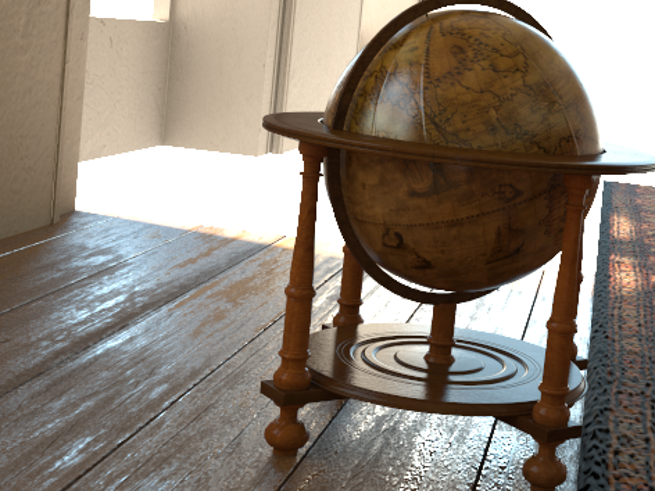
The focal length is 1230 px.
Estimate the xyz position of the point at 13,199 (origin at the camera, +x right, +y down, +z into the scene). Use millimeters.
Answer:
(-1634, -252, 6709)

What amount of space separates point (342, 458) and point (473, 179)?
0.95m

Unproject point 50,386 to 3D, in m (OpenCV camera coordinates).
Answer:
(-0.91, 0.46, 4.28)

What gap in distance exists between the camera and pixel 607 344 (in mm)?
5336

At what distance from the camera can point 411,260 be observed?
12.2 ft

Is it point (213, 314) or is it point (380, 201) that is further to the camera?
point (213, 314)

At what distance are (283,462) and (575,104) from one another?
1369mm

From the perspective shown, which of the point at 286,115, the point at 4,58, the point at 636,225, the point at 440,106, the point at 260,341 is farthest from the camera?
the point at 636,225

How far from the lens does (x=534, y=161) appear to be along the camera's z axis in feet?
10.9

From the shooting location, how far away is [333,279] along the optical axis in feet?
20.8

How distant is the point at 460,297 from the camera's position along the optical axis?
13.3 ft

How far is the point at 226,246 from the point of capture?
6.98 m

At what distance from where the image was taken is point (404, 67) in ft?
11.8

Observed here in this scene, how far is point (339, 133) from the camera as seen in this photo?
353cm

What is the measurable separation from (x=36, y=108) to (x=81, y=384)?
2.87 metres

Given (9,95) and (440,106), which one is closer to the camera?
(440,106)

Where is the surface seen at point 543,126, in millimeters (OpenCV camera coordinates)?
(627, -344, 3532)

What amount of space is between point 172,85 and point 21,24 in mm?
4987

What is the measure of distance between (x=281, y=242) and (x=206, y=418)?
10.6 feet

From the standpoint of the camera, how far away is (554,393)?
355 centimetres

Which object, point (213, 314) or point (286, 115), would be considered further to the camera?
point (213, 314)

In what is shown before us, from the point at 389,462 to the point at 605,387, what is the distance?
4.02ft

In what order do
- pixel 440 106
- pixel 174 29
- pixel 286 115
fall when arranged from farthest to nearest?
pixel 174 29, pixel 286 115, pixel 440 106
